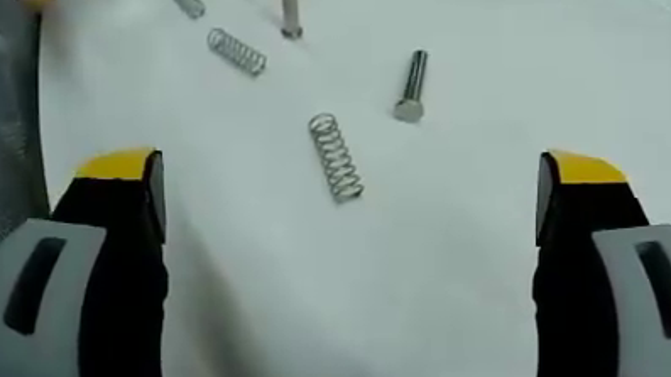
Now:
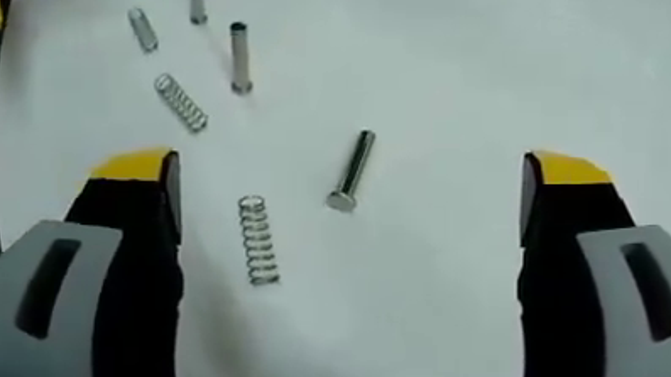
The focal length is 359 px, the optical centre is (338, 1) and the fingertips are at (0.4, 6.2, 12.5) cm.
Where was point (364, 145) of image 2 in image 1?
[419, 62]
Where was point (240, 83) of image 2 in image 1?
[291, 29]
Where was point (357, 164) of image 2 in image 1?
[416, 76]
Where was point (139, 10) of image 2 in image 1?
out of view
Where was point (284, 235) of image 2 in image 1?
[360, 149]
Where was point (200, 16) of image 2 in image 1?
out of view
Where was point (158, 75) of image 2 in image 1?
[209, 31]
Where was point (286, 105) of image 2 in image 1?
[337, 42]
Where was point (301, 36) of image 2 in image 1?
out of view
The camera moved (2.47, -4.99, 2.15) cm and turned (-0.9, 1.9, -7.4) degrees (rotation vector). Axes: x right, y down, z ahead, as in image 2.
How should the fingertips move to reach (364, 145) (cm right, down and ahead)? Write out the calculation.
Match in image 1: (419, 62)
Lens distortion: too large to triangulate
Depth: about 22.2 cm
Right of the camera: about 1.7 cm
Down from the camera: about 9.5 cm
Offset = (right, down, depth) - fingertips = (1.7, 9.5, 22.2) - (0.4, 6.2, 12.5) = (1.3, 3.3, 9.7) cm
Between the fingers? no
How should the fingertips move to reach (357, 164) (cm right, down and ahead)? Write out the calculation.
Match in image 1: (416, 76)
Lens distortion: too large to triangulate
Depth: about 20.8 cm
Right of the camera: about 1.2 cm
Down from the camera: about 10.2 cm
Offset = (right, down, depth) - fingertips = (1.2, 10.2, 20.8) - (0.4, 6.2, 12.5) = (0.8, 4.0, 8.3) cm
Between the fingers? no
